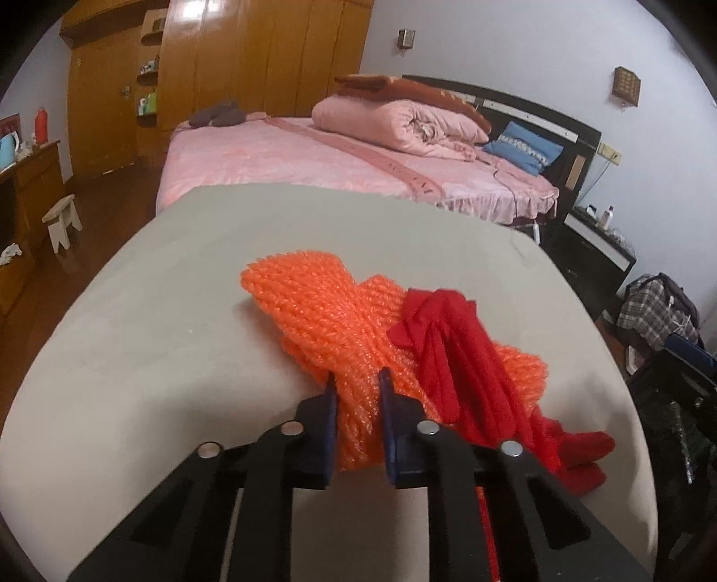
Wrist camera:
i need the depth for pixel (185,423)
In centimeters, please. 11.4 centimeters
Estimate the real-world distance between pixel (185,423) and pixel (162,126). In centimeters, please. 307.2 centimeters
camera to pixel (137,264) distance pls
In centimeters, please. 19.4 centimeters
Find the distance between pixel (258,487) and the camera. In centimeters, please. 5.2 centimeters
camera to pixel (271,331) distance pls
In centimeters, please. 17.2 centimeters
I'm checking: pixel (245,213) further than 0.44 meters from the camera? no
